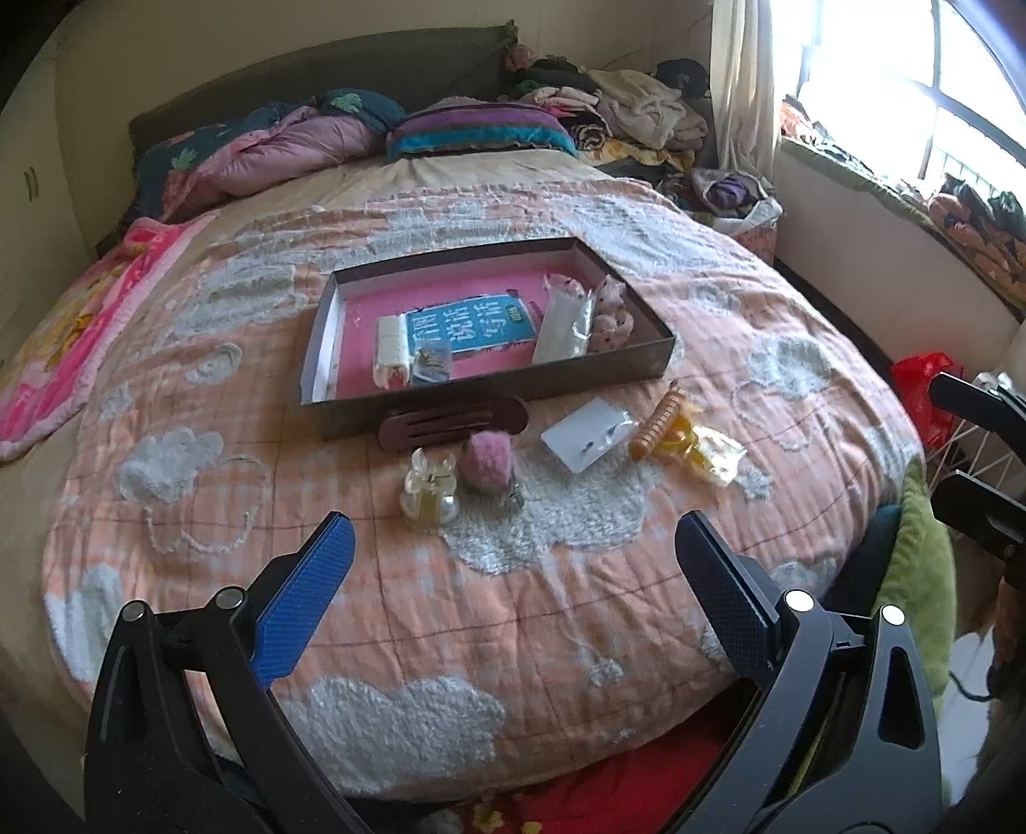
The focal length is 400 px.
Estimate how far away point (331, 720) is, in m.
0.160
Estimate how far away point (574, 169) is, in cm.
91.0
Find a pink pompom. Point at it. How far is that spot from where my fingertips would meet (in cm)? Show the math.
Where the fingertips would meet: pixel (510, 511), depth: about 13.1 cm
Pink pompom: pixel (486, 461), depth: about 24.6 cm
Forward = object depth - fingertip depth = 24.6 - 13.1 = 11.5 cm
Right of the fingertips: about -1.5 cm
Down from the fingertips: about -0.1 cm
Straight-line distance = sqrt(forward^2 + right^2 + down^2) = sqrt(11.5^2 + (-1.5)^2 + (-0.1)^2) = 11.6 cm
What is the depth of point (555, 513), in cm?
25.2
